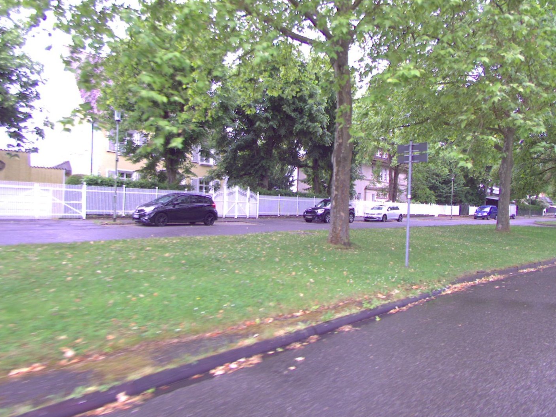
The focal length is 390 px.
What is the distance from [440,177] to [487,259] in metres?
43.9

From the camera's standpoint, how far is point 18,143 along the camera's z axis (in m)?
18.9

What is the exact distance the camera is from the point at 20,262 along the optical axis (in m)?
6.68

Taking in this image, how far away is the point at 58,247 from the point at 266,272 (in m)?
4.70

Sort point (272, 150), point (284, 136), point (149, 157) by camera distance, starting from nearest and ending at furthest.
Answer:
point (149, 157) < point (284, 136) < point (272, 150)

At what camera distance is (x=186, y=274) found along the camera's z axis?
268 inches

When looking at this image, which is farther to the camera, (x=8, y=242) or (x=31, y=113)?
(x=31, y=113)

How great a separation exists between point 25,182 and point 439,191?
47.7 metres

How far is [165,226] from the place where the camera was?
1697cm

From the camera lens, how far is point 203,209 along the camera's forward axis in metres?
19.0

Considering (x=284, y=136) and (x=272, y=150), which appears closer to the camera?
(x=284, y=136)

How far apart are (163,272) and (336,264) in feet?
12.7

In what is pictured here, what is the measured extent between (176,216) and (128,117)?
11.5m

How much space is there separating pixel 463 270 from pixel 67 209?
18.0m

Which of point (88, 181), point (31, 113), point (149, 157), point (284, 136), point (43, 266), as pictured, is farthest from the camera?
point (284, 136)

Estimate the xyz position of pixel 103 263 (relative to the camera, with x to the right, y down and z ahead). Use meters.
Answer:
(-3.16, 0.96, 7.13)

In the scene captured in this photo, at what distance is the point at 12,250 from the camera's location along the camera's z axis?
797 cm

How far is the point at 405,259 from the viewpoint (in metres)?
10.1

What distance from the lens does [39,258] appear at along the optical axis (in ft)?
24.1

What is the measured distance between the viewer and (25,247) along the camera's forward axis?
325 inches

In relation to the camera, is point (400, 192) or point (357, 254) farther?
point (400, 192)

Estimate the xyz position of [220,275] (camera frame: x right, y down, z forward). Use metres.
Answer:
(-1.03, 1.14, 7.00)

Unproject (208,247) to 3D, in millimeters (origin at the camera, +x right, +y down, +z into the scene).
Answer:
(-1692, 912, 9535)
